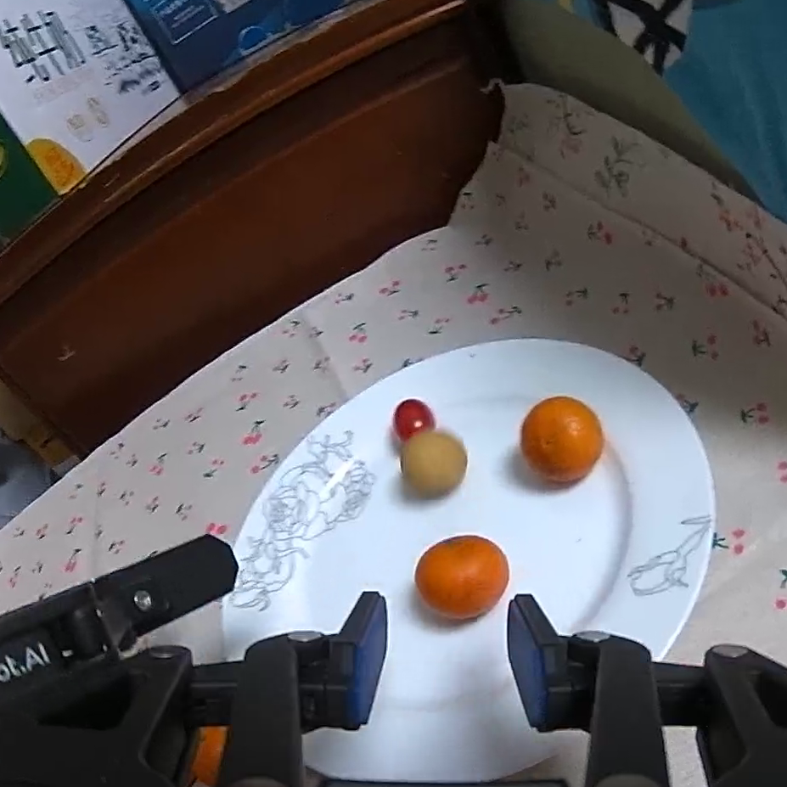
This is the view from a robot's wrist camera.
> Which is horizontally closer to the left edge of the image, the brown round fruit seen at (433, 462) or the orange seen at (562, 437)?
the brown round fruit
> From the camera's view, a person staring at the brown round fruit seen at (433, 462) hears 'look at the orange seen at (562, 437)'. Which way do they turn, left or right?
right
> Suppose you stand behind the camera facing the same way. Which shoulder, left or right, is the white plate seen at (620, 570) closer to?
right
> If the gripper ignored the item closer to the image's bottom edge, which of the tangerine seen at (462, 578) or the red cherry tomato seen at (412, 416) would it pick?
the red cherry tomato
